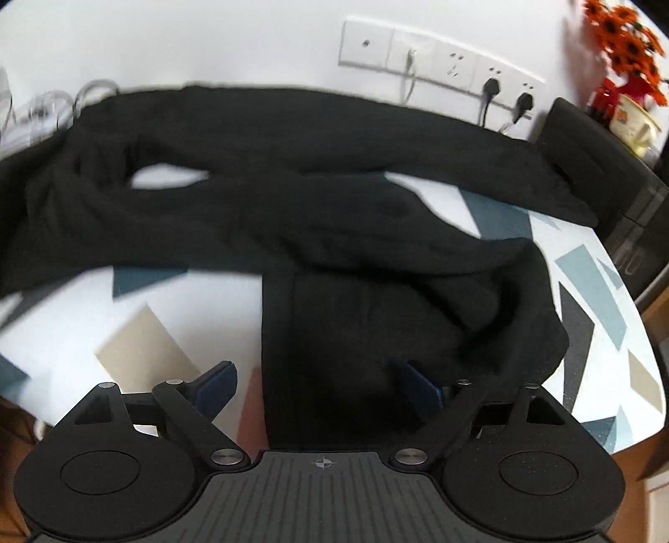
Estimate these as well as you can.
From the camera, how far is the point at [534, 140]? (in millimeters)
511 millimeters.
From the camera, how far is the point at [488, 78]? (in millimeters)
422 millimeters.
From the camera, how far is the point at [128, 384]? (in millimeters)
170 millimeters.
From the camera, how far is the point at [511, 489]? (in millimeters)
40 millimeters.
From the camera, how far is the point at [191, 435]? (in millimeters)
63 millimeters.
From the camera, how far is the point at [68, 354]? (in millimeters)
173 millimeters.
